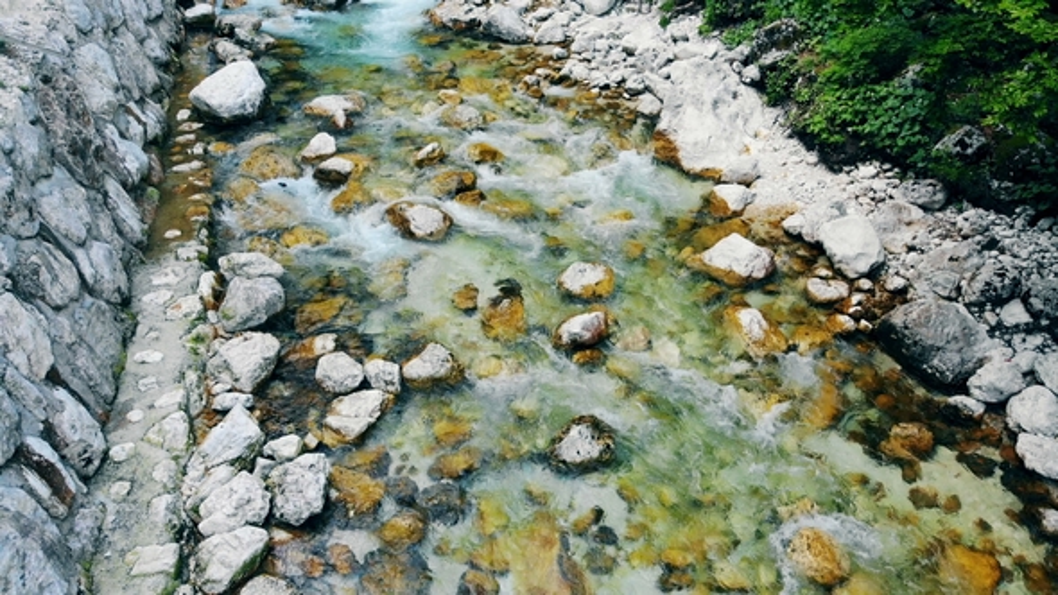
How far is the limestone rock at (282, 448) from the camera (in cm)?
625.8
